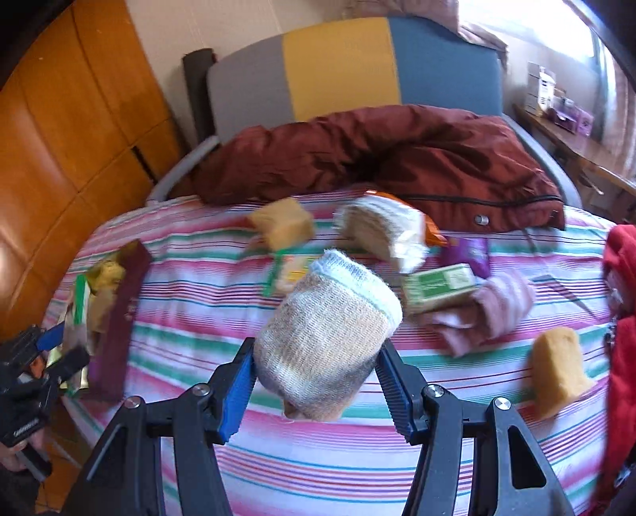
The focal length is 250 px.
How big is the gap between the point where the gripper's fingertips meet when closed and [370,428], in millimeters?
111

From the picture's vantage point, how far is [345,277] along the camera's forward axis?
0.111 m

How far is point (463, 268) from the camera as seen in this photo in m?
0.216

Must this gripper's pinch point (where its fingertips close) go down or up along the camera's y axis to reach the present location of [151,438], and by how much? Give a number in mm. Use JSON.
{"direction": "down", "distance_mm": 19}

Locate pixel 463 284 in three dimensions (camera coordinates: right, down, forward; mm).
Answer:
(144, 9, 207)

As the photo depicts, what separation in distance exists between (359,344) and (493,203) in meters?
0.304

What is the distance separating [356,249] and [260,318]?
13.8 cm

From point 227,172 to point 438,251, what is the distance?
316 millimetres

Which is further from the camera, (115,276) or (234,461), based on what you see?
(115,276)

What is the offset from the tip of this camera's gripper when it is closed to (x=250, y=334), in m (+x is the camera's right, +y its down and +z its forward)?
(-0.072, 0.027, 0.118)

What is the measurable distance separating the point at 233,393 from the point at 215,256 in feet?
0.963

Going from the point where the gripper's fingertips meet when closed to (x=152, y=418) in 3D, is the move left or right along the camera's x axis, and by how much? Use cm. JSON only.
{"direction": "left", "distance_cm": 5.7}

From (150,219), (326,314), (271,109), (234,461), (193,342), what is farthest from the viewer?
(271,109)

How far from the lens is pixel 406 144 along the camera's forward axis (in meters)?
0.295

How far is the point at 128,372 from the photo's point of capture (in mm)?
244

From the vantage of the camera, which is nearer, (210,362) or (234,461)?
(234,461)

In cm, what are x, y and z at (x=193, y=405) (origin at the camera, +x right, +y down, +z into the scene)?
(-4.2, 4.4, 6.7)

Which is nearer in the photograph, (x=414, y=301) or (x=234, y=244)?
(x=414, y=301)

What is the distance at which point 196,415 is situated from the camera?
0.062m

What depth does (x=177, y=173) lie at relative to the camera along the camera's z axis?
28.34 inches

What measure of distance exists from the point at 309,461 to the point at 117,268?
441 millimetres

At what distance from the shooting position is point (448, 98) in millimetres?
545

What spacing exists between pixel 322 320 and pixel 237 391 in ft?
0.154

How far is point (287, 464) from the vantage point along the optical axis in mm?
163

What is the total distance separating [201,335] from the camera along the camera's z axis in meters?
0.259

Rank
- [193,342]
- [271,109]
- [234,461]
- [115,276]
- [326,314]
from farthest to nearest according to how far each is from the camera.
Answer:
1. [271,109]
2. [115,276]
3. [193,342]
4. [234,461]
5. [326,314]

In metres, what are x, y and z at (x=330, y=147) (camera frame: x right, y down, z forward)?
(0.020, -0.183, 0.314)
